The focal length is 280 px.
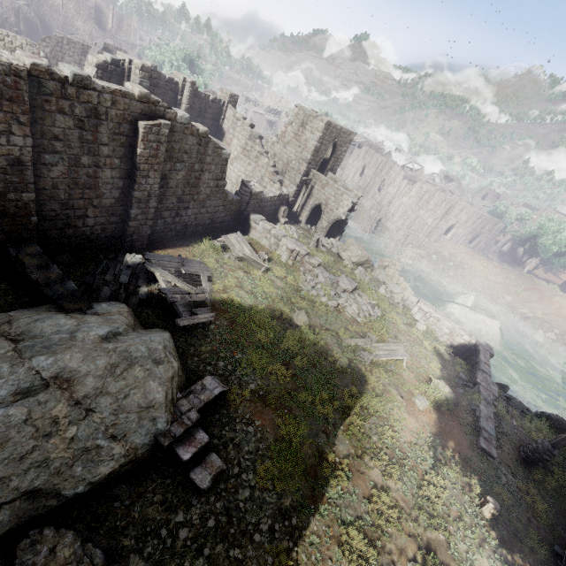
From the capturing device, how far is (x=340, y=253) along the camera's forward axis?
83.2 ft

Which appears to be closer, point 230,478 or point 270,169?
point 230,478

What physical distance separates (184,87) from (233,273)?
1613 centimetres

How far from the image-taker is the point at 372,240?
4722 centimetres

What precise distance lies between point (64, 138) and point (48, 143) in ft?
1.80

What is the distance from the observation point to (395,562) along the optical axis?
26.0ft

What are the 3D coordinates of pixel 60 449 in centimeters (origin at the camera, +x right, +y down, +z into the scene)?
(-513, 385, 653)

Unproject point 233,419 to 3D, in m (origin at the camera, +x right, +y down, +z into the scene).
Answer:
(-1.67, 4.66, 9.65)

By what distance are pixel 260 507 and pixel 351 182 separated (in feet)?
222

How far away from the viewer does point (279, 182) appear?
2562 centimetres

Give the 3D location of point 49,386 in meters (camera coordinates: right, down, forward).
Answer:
(-5.80, 2.57, 7.05)

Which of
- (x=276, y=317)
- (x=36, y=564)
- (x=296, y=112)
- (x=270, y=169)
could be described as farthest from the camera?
(x=296, y=112)

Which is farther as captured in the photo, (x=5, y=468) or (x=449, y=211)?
(x=449, y=211)

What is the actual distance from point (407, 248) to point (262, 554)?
144ft

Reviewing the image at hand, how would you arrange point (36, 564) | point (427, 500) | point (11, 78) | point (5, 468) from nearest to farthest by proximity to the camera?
point (36, 564)
point (5, 468)
point (11, 78)
point (427, 500)

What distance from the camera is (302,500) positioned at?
8289mm

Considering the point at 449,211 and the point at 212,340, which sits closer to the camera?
the point at 212,340

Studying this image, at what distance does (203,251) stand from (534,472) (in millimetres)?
19819

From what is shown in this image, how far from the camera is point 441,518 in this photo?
9406mm

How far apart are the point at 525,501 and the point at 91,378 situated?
631 inches

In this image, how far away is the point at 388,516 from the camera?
29.1ft

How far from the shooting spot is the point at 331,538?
25.8ft

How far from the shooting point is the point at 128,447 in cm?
719
